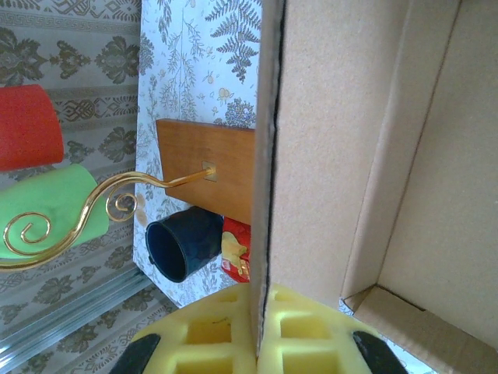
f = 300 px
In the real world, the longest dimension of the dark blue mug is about eleven centimetres.
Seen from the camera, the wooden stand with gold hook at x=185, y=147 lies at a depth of forty-two centimetres.
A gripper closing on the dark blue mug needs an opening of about eight centimetres.
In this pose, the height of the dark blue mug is nine centimetres.
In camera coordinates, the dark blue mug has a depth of thirty-eight centimetres.
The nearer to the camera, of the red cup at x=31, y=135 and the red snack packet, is the red cup.
